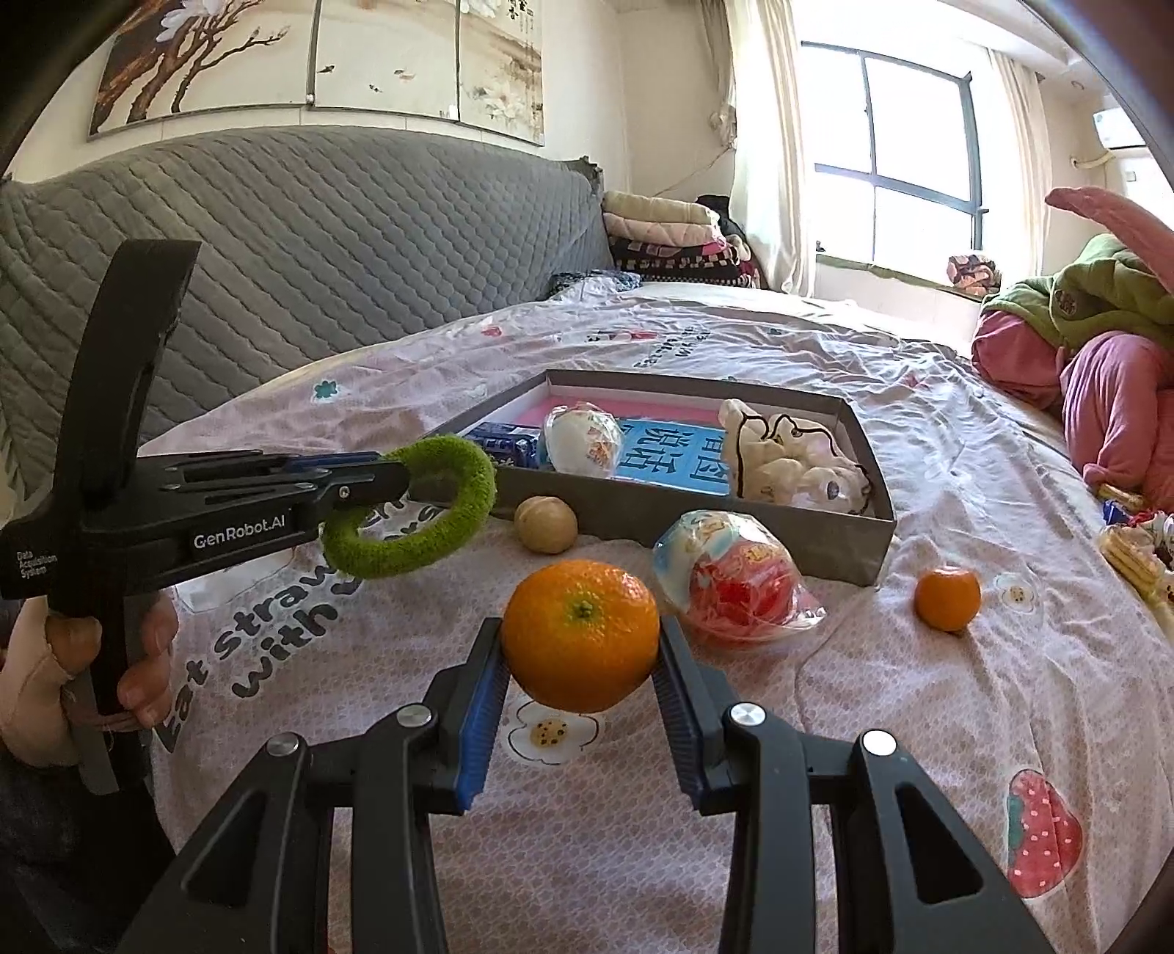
[request] Any idea how wide the orange at (580, 624) is? Reply in plain English.
[reply] That'd be about 1.4 in.
[request] Can you tell how far the orange at (580, 624) is from the camera? Reply in plain English.
[reply] About 3.8 in.
